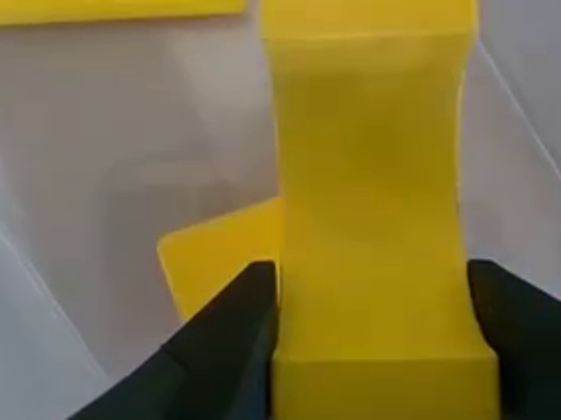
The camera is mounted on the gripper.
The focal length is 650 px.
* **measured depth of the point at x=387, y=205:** 9 cm.
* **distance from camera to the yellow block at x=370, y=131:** 9 cm.
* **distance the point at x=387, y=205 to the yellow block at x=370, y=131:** 1 cm.
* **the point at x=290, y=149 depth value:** 9 cm.
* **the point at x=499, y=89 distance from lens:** 15 cm.
